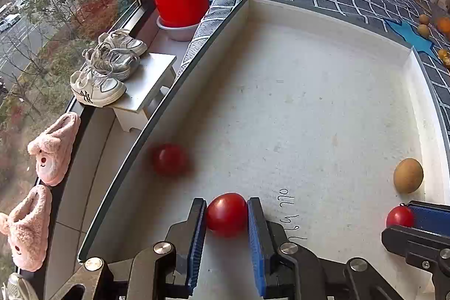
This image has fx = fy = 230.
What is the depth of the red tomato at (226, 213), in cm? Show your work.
Physical size ~ 2.2 cm
Endpoints: (226, 193), (227, 236)
Size in pixels = sqrt((227 - 226)**2 + (236 - 193)**2) = 43 px
Distance from the camera = focal length * physical size / size in pixels = 230 * 2.2 / 43 = 11.8 cm
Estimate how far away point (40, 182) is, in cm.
52.5
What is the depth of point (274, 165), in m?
0.15
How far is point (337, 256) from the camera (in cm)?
11.3
